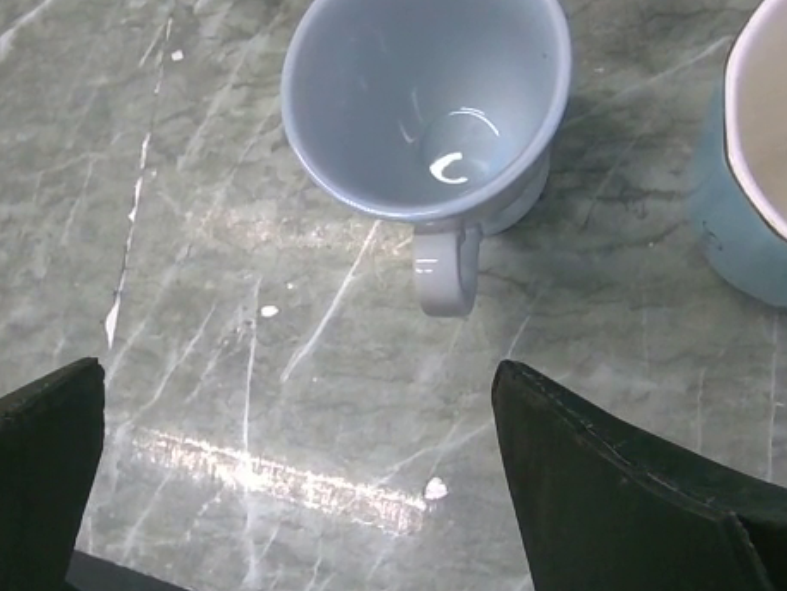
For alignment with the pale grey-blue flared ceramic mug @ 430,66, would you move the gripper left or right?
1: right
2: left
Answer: 1: right
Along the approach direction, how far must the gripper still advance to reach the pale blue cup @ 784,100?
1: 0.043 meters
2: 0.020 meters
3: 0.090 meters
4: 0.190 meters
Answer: 3: 0.090 meters
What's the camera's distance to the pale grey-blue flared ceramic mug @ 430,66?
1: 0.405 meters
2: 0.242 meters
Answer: 2: 0.242 meters
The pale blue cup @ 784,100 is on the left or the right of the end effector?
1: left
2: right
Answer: 2: right
